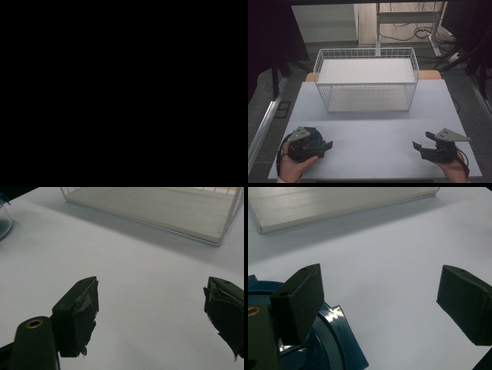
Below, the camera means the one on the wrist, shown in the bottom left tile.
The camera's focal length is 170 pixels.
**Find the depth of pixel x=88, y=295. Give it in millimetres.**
Approximately 86 millimetres

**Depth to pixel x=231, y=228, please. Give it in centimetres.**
Approximately 27.5 centimetres

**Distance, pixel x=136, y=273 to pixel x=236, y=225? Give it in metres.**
Approximately 0.204 metres

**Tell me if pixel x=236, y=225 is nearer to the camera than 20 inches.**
Yep

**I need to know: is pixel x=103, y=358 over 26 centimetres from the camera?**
Nope

